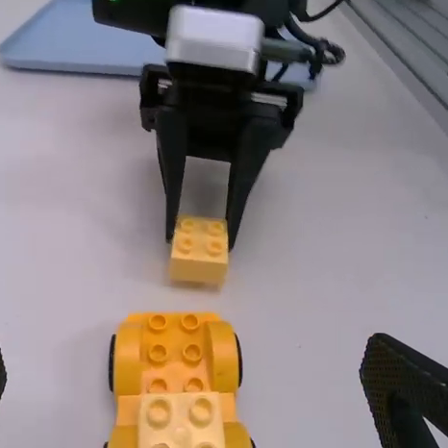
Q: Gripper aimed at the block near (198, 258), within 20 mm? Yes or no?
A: No
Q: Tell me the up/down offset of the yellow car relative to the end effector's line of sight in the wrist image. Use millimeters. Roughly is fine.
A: 63 mm down
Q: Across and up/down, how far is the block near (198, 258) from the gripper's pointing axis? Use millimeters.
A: 9 mm right; 39 mm down
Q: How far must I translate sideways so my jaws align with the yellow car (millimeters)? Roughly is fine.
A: 4 mm left
